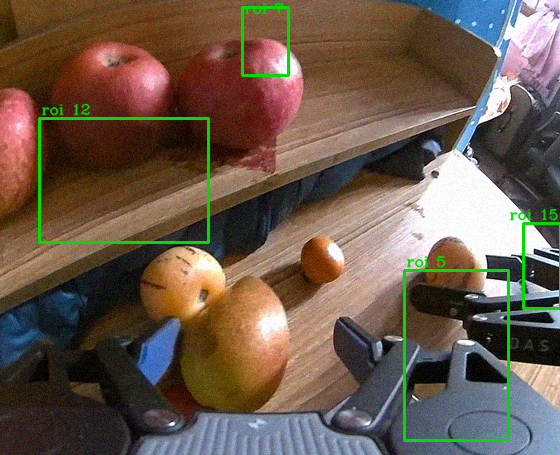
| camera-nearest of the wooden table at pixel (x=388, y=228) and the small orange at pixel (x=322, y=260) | the small orange |
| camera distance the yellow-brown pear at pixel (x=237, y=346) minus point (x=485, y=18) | -158mm |
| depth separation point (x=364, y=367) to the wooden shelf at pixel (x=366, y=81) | 162mm |
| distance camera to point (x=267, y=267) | 214mm |
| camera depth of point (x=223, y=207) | 166mm |
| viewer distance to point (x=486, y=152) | 1742mm |
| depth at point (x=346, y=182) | 264mm |
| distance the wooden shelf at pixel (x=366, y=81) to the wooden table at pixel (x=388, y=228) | 129mm |
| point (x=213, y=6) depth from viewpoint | 178mm |
